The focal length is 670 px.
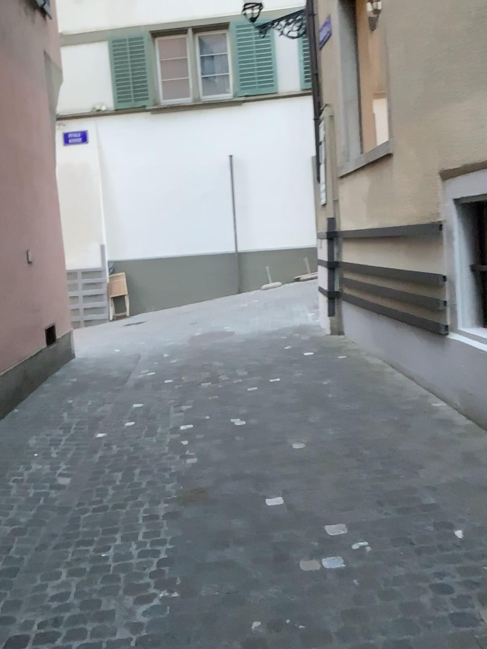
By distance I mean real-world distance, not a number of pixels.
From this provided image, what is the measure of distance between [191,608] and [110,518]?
41.3 inches

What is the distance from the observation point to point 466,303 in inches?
190

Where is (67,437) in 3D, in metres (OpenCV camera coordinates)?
(-1.29, 0.82, 4.92)

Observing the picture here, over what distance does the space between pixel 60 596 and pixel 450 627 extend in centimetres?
152

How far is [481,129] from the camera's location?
400 centimetres

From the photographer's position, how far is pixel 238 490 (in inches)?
147

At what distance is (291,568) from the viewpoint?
2853mm

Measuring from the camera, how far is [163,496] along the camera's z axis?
3.77 meters

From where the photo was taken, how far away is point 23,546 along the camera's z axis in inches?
129

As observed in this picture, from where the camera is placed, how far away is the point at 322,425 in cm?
473

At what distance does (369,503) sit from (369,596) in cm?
82

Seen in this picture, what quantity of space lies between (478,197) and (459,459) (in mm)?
1746

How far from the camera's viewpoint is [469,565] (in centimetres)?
274

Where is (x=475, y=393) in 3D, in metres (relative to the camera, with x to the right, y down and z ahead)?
(1.49, 0.45, 4.39)

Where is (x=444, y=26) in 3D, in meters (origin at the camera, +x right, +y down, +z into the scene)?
(1.33, -1.97, 4.37)

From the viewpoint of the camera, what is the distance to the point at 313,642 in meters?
2.35
